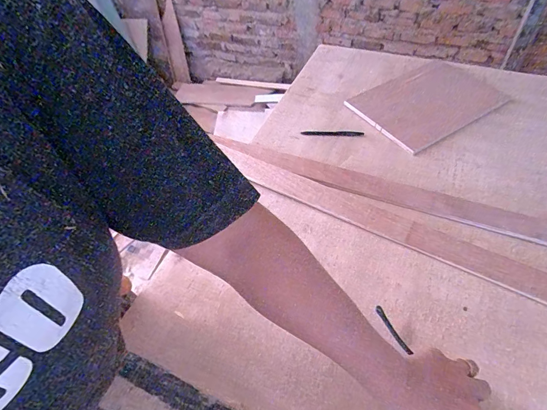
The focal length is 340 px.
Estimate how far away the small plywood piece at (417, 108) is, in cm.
85.7
